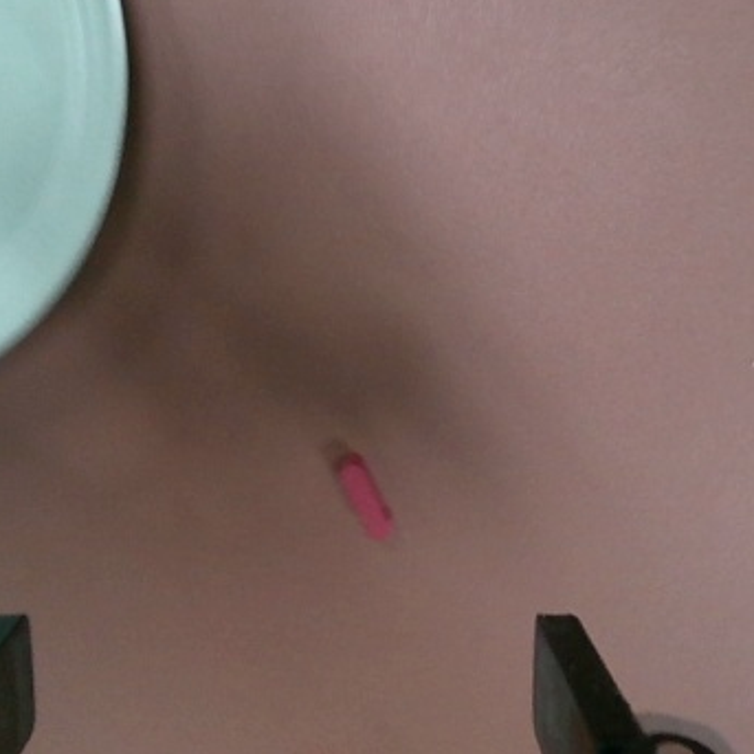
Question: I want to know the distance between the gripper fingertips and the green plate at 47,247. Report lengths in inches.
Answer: Approximately 5.0 in

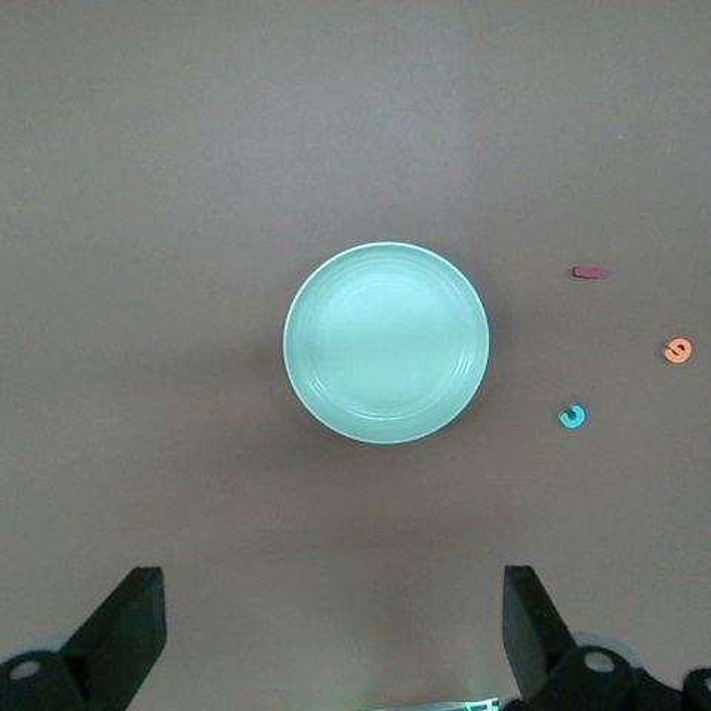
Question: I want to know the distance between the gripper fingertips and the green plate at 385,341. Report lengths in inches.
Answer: Approximately 16.5 in

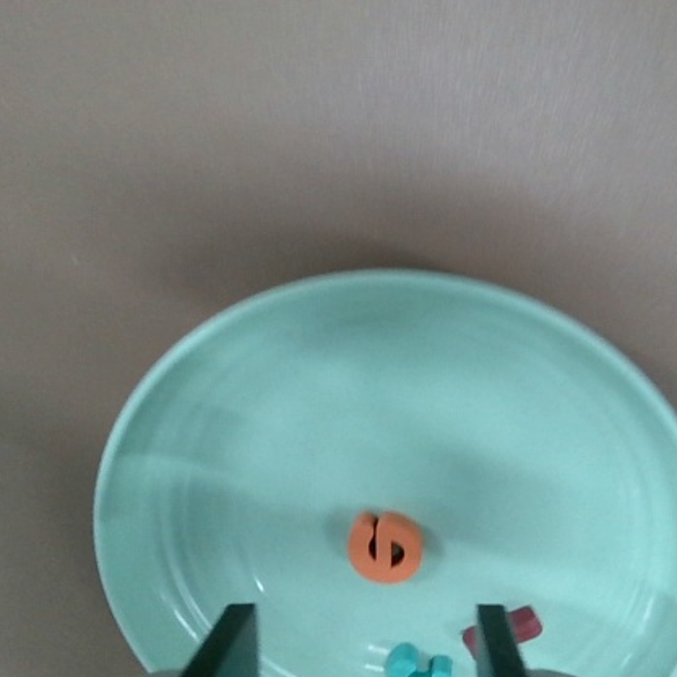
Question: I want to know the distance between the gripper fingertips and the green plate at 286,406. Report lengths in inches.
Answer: Approximately 3.1 in

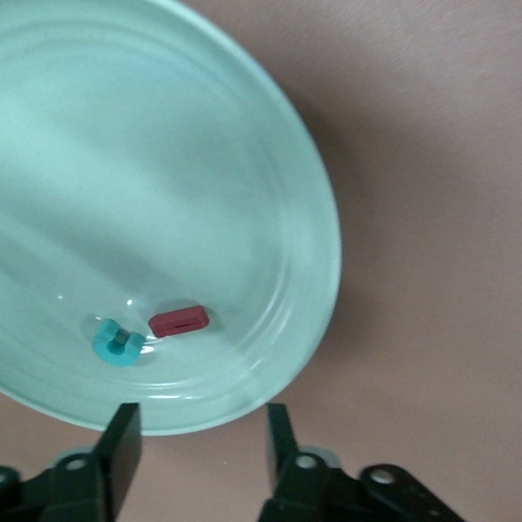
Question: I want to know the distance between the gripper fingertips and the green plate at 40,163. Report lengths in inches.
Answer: Approximately 5.0 in

